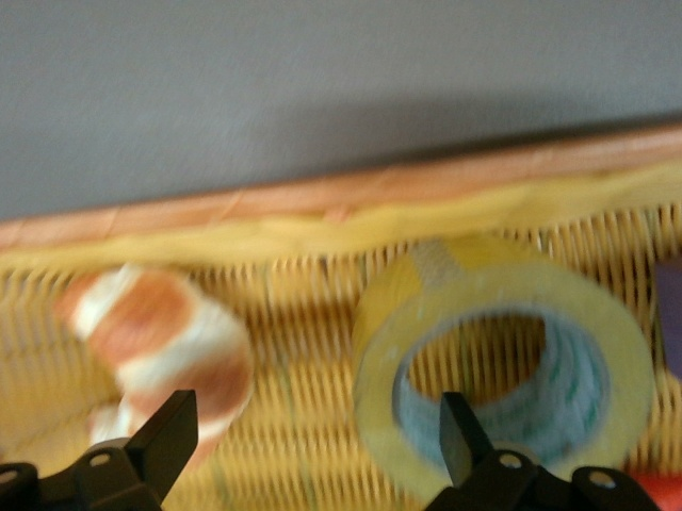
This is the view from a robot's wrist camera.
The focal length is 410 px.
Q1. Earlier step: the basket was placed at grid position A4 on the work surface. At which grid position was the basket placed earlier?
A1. The basket was placed at grid position A4.

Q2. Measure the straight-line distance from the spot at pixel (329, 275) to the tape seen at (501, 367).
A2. They're about 3.9 inches apart.

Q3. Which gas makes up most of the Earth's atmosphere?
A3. Nitrogen

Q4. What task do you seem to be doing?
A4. I seem to be reaching in to pick up one of the objects with my gripper.

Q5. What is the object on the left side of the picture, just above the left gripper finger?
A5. A brown and white croissant-shaped item

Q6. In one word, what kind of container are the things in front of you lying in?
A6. Basket

